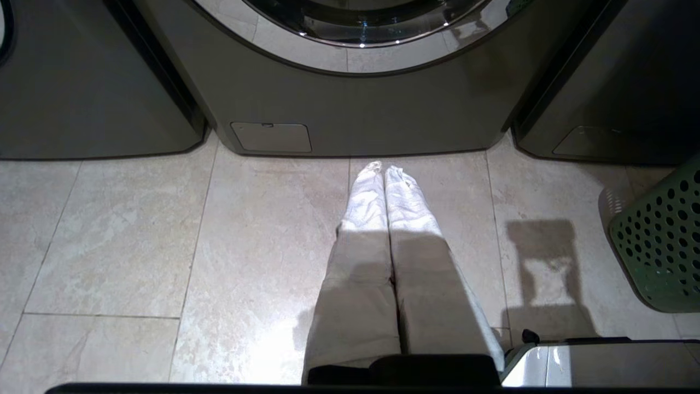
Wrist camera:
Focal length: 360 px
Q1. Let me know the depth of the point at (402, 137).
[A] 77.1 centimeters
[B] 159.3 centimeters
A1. A

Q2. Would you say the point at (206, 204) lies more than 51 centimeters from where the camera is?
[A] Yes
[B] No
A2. A

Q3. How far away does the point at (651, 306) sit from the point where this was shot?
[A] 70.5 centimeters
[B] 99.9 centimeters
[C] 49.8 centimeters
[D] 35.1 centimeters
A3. A

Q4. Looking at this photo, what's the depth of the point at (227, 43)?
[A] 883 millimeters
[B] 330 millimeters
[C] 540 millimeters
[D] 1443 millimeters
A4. C

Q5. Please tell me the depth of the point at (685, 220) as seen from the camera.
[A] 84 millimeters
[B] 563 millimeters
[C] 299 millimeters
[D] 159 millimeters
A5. B

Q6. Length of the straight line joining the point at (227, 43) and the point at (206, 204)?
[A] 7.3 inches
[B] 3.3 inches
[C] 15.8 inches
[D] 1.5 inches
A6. C

